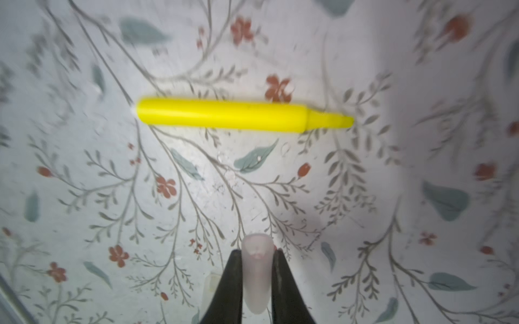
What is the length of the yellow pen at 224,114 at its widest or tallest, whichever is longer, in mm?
121 millimeters.
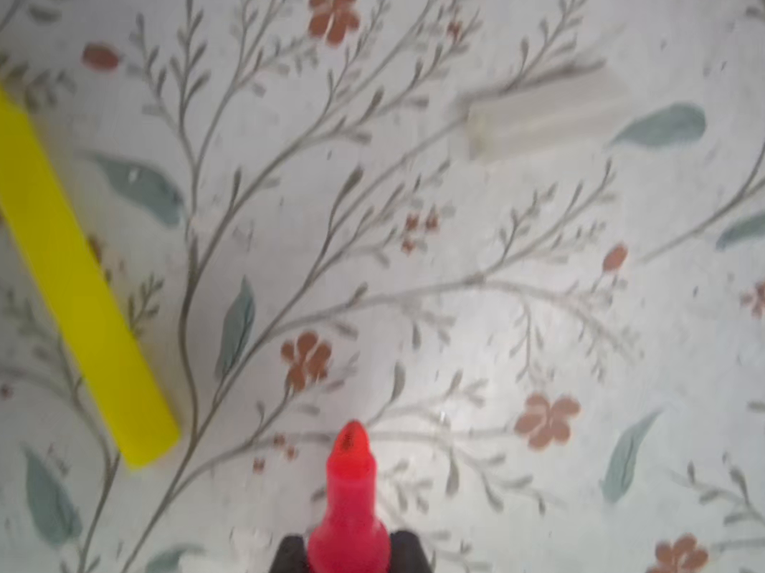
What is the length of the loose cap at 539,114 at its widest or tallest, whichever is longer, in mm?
46 millimeters.
